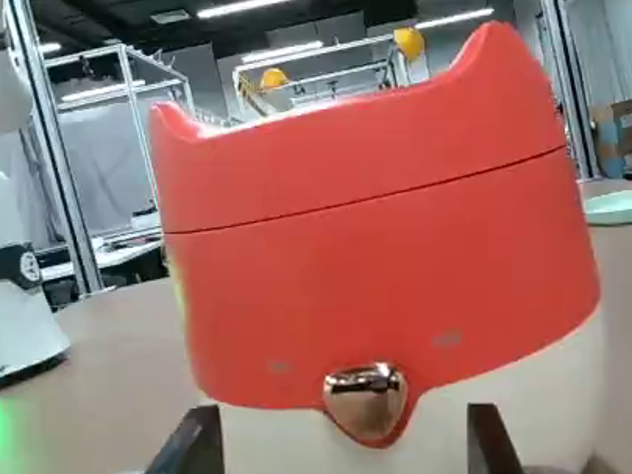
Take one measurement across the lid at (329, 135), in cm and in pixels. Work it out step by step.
Physical size ≈ 14.6 cm
Edge pixels: (157, 178), (548, 82)
Apparent size = sqrt((548 - 157)^2 + (178 - 82)^2) = 403 px
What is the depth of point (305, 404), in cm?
19.1
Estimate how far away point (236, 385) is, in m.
0.204
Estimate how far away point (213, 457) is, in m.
0.139
